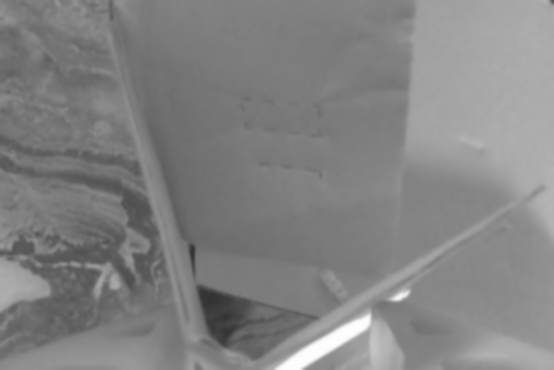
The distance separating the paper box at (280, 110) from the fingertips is 2 inches.
